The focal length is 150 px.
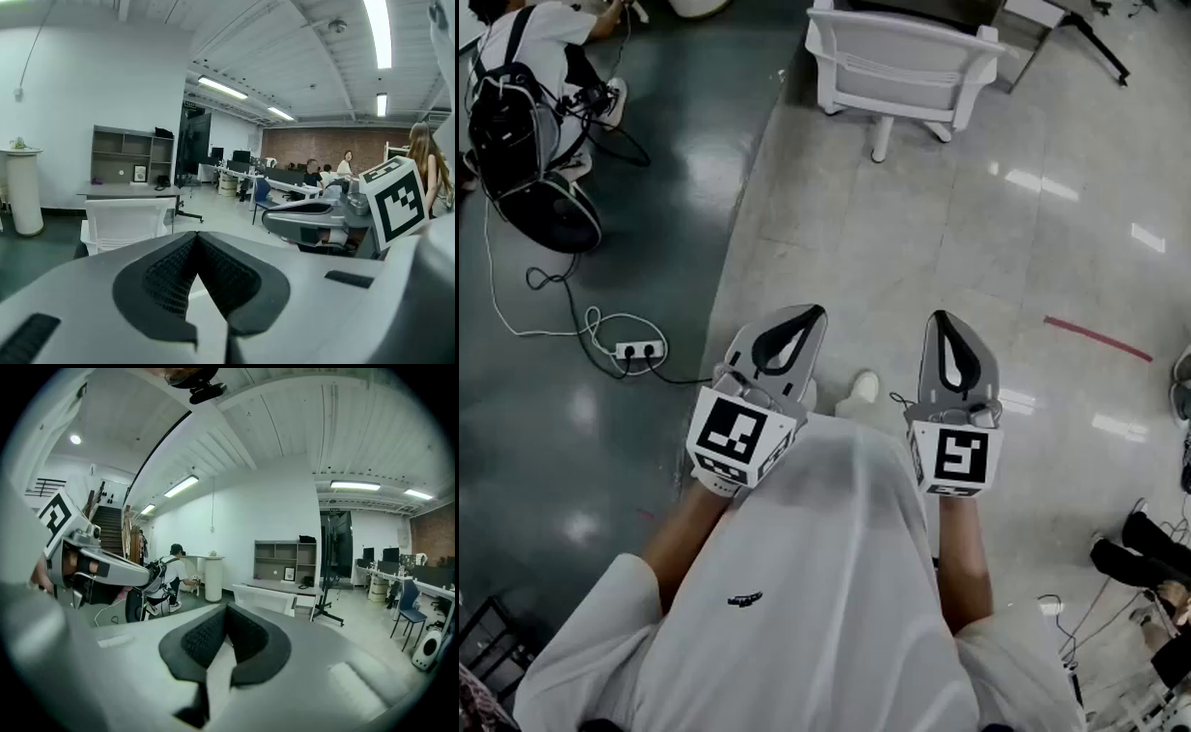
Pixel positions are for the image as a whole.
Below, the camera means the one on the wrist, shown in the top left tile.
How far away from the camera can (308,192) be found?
2.222 m

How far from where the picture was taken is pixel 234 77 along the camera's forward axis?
289.6 cm

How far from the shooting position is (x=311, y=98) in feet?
11.586

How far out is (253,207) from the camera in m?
3.446

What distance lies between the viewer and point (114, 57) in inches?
36.71

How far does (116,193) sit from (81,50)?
5.446ft

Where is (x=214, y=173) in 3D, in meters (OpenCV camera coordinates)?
(-0.431, -0.298, 5.052)

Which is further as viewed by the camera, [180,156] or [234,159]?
[234,159]

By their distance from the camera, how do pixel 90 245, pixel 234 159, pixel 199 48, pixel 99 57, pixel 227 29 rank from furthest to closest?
pixel 234 159, pixel 199 48, pixel 227 29, pixel 99 57, pixel 90 245

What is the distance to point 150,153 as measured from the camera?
1436mm

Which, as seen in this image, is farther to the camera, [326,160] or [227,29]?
[326,160]

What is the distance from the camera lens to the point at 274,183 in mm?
2697

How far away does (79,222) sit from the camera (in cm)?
105.1

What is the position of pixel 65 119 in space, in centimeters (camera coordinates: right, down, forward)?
(-159.7, -57.4, 82.1)

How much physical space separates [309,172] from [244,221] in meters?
1.714

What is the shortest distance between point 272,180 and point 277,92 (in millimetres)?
2555

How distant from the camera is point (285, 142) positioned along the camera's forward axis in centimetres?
570.3

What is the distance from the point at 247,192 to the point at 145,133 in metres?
3.149

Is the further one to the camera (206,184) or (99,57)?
(206,184)

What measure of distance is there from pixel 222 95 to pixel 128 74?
10.349ft

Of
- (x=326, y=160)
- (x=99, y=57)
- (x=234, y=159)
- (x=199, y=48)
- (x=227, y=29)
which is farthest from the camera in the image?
(x=326, y=160)

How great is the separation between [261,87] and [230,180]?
2681 mm

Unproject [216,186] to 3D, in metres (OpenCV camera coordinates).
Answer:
(-0.353, 0.168, 4.928)
